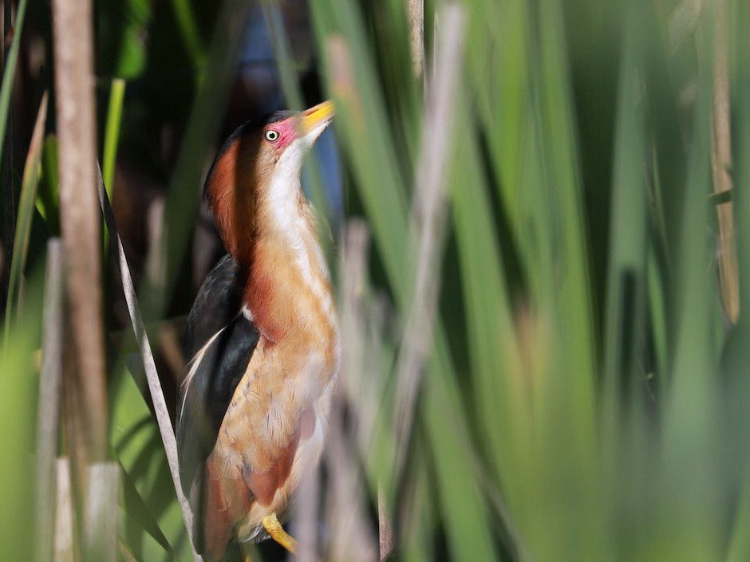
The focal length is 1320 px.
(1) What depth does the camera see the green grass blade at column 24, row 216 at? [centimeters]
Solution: 66.5 centimeters from the camera.
